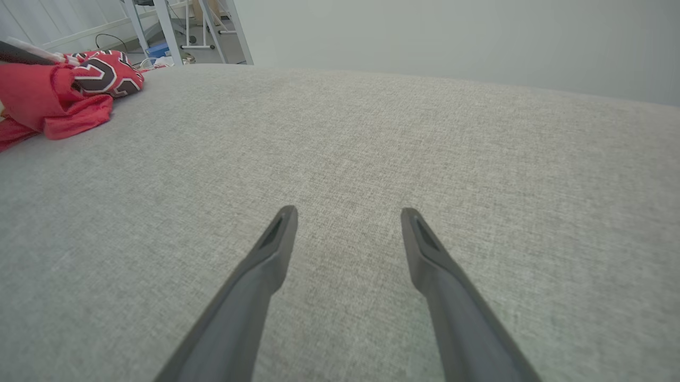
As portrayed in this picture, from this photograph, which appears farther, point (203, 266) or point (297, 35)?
point (297, 35)

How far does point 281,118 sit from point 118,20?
3.32 metres

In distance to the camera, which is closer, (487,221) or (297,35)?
(487,221)

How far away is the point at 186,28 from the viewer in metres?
2.17

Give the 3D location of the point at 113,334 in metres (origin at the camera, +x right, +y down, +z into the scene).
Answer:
(-0.096, 0.062, 0.106)

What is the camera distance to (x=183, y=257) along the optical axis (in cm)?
12.8

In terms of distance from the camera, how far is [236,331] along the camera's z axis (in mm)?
61

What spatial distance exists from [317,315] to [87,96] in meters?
0.36

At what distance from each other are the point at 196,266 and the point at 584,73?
1.790 feet

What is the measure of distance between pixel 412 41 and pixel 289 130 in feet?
1.28

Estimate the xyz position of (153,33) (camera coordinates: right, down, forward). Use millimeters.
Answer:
(-1647, -1377, 2226)

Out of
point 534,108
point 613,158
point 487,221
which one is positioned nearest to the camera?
point 487,221

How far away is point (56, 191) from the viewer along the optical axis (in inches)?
7.44

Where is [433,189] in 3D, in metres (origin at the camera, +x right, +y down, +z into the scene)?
(0.050, 0.000, 0.138)

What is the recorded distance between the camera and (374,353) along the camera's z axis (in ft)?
0.29

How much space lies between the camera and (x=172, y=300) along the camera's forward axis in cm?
11.3

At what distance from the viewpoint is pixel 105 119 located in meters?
0.27

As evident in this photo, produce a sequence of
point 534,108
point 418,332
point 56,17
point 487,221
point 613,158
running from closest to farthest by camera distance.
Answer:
1. point 418,332
2. point 487,221
3. point 613,158
4. point 534,108
5. point 56,17

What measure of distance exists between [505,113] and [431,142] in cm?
7.3

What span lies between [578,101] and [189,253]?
0.29 metres

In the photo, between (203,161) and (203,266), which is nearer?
(203,266)

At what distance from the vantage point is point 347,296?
0.340ft

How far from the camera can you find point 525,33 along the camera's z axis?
0.38 meters
